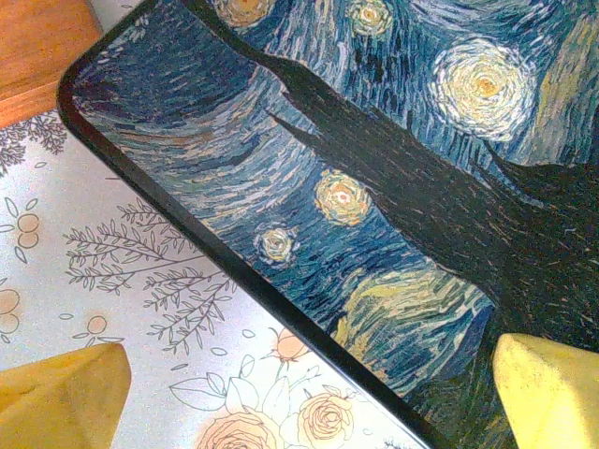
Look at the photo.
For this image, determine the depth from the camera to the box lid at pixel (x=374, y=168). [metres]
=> 0.099
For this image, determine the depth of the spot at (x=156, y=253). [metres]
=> 0.174
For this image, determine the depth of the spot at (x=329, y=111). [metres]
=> 0.102
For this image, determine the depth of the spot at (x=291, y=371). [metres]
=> 0.171
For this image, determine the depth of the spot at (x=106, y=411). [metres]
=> 0.086
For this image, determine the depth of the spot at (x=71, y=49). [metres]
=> 0.167
